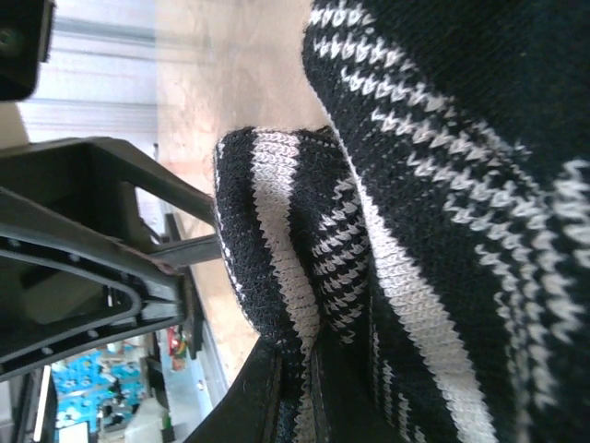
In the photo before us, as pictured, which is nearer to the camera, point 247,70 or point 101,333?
point 101,333

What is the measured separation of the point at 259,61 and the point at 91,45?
0.506 metres

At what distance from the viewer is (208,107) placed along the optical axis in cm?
25.7

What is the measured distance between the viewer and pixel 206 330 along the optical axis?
34.1 centimetres

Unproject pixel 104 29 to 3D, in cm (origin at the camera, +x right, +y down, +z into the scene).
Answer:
(-27.9, -28.1, 53.2)

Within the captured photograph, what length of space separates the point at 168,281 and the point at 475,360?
7.3cm

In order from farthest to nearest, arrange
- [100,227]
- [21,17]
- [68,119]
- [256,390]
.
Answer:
[68,119], [100,227], [21,17], [256,390]

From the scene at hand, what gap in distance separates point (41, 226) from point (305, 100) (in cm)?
8.9

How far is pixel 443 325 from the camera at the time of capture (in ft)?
0.200

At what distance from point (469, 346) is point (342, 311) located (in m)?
0.029

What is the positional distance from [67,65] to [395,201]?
632mm

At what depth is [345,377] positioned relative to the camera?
0.065 m

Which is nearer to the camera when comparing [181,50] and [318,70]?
[318,70]

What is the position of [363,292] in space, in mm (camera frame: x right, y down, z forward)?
(16, 16, 81)

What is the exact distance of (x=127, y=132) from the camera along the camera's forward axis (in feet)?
2.027

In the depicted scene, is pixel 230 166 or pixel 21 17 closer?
pixel 230 166

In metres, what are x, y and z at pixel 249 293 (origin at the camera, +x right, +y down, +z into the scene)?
(-0.010, 0.016, 0.080)

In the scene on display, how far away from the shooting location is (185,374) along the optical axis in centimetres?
42.5

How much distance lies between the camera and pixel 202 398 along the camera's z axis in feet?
1.172

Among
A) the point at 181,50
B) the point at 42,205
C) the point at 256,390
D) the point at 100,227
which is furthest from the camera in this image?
the point at 181,50

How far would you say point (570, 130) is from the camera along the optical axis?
45 mm

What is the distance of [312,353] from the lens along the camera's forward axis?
0.246ft

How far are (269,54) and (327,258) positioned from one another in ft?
0.353
